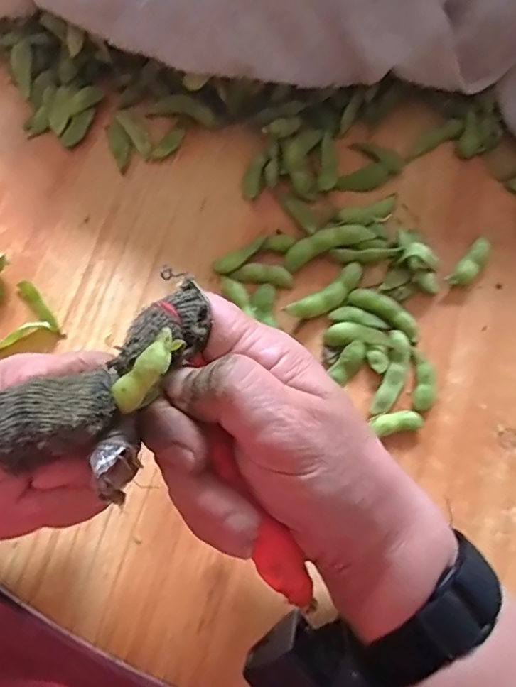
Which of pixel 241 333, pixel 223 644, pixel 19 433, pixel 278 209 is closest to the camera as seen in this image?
pixel 19 433

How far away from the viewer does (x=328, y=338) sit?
0.30 metres

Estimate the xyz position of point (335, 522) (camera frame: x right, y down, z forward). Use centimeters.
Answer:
(2.8, 6.6, 18.6)

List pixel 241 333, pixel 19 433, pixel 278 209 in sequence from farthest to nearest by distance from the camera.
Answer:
pixel 278 209 > pixel 241 333 > pixel 19 433

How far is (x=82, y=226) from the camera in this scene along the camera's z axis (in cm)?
32.3

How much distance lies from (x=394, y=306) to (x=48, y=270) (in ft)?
0.70

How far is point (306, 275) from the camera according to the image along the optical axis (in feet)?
1.02

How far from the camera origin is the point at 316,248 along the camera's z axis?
30.5 cm

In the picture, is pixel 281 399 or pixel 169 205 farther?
pixel 169 205

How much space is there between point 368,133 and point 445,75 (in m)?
0.06

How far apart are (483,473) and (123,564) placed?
0.20 m

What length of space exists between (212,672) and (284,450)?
0.528 ft

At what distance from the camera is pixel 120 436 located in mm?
181

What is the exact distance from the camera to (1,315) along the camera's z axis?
310 millimetres

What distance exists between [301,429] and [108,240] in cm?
20.6

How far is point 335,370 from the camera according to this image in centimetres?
29.3

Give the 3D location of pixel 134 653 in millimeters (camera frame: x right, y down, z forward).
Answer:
(-63, 159, 260)

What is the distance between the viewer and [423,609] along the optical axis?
7.63 inches

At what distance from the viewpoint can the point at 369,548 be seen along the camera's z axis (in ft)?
0.64

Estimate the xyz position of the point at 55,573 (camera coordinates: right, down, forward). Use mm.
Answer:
(-108, 123, 270)

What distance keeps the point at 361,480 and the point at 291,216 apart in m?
0.19

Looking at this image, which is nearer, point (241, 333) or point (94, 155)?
point (241, 333)

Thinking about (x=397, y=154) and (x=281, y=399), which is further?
(x=397, y=154)
